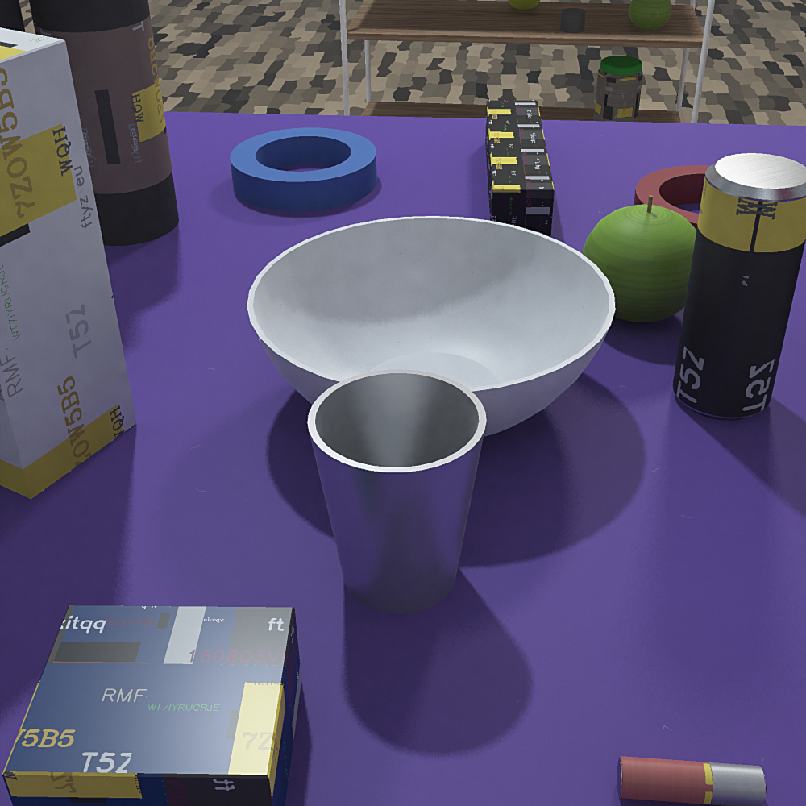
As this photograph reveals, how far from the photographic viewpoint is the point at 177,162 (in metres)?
0.898

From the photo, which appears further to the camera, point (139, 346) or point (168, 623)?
point (139, 346)

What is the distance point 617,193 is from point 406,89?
291.8cm

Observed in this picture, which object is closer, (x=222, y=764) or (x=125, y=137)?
(x=222, y=764)

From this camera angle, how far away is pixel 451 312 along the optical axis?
647 millimetres

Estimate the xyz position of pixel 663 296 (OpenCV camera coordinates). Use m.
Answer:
(0.154, -0.063, 0.631)

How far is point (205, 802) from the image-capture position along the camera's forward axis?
35.4 cm

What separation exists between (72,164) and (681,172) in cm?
48.2

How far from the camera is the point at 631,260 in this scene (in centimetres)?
62.5

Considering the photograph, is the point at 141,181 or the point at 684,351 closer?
the point at 684,351

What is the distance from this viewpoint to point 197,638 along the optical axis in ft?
1.299

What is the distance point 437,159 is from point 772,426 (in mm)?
422

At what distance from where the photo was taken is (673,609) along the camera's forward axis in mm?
464

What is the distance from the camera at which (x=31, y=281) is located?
1.610 feet

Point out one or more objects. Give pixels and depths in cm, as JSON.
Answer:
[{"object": "can", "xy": [741, 284], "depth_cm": 53.0}]

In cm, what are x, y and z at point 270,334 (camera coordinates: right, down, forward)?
(-7.1, -3.6, 57.2)

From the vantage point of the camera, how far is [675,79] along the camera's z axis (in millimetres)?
3665

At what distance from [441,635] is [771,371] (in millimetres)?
241
